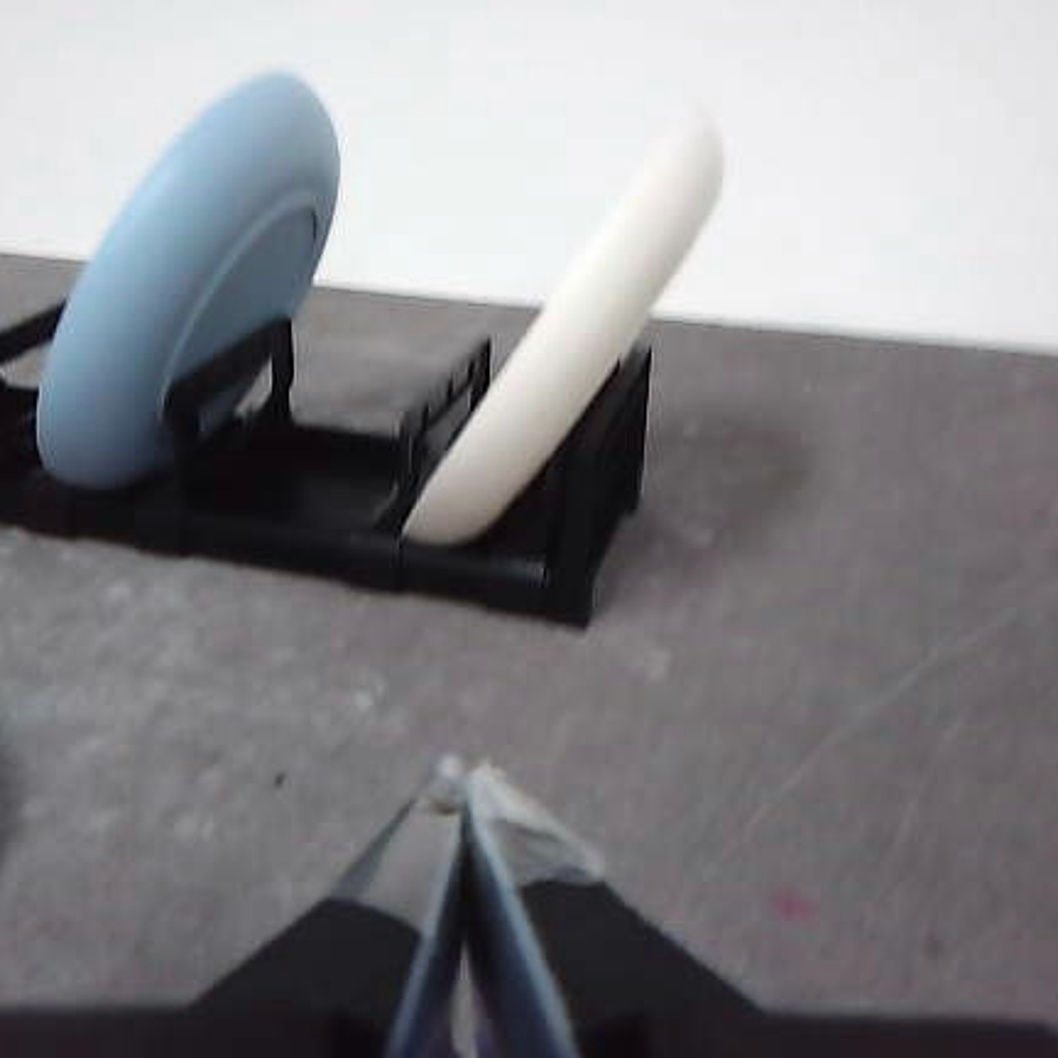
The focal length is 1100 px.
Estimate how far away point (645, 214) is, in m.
0.351
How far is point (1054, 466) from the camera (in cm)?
55.4
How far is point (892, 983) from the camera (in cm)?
28.7
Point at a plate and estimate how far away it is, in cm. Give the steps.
Pixel: (211, 251)
Endpoints: (49, 468), (322, 110)
Span in the image = √((322 - 49)² + (468 - 110)²) = 450 px
Physical span ≈ 17.8 cm
Distance = focal length · physical span / span in the image = 1100 · 17.8 / 450 = 43.5 cm
